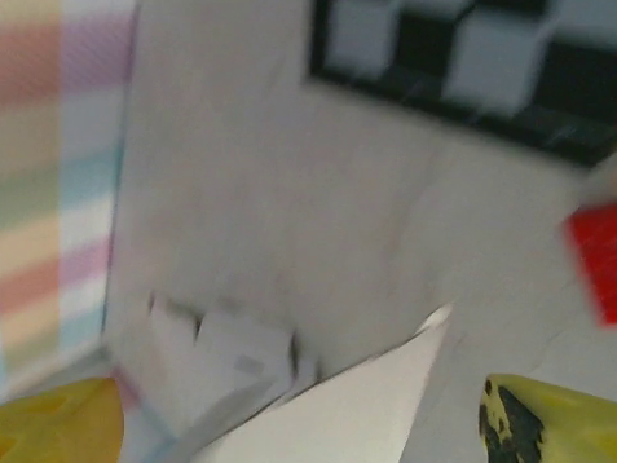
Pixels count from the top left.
[request] Would the checkerboard @ x=503, y=4 survive a crop that discards the left half of the image?
a: yes
b: no
[reply] a: yes
[request] If a curtain were drawn across the photo starting from the right edge, would the checkerboard @ x=503, y=4 be hidden before the centre is?
a: yes
b: no
[reply] a: yes
